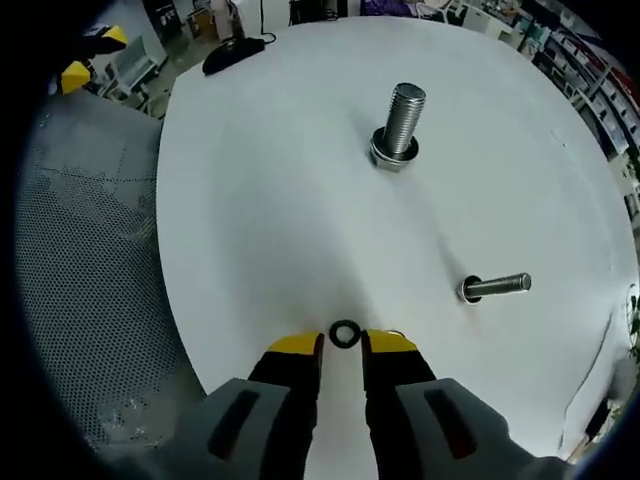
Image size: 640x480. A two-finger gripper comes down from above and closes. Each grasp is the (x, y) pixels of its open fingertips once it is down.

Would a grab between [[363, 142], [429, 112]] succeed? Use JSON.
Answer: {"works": true}

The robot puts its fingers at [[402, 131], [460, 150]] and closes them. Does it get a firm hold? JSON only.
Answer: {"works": false, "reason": "finger_hits_object"}

